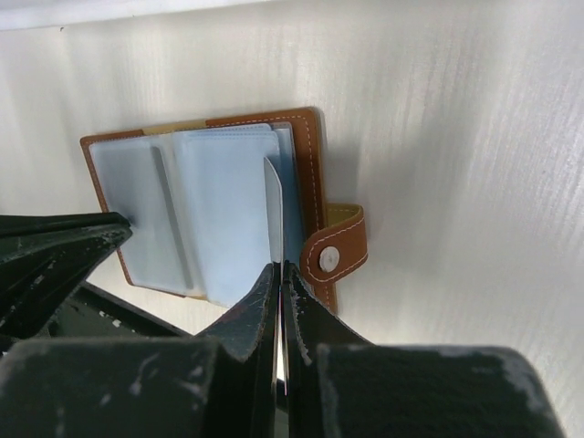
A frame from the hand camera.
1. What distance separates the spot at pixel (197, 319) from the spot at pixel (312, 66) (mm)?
171 mm
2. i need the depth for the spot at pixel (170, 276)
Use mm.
220 mm
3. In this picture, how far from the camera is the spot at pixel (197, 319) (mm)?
234 mm
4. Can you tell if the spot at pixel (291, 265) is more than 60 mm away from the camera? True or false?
true
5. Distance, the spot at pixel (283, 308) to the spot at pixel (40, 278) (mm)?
156 mm
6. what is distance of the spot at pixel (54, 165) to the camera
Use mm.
257 mm
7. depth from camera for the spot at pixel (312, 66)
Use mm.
141 mm
